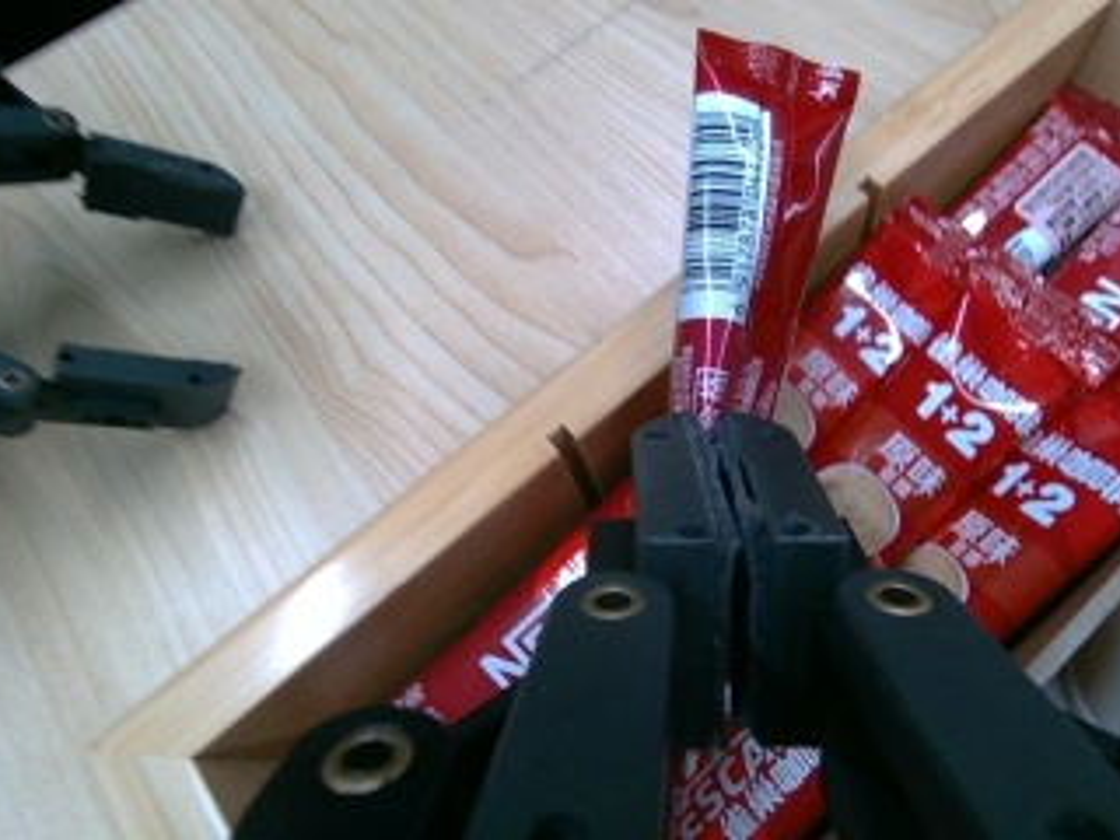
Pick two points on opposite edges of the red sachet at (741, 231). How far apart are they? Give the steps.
Real size ≈ 1.8 cm
Opposite edges: (686, 227), (815, 237)
Size in pixels = √((815 - 686)² + (237 - 227)²) = 129 px
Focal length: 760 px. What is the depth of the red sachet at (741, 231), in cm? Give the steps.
Depth = focal length × real size / size in pixels = 760 × 1.8 / 129 = 10.6 cm
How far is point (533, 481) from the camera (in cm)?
11.8
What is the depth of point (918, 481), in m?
0.121
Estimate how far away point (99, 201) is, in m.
0.220
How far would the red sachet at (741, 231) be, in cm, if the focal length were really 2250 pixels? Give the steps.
Depth = focal length × real size / size in pixels = 2250 × 1.8 / 129 = 31.4 cm
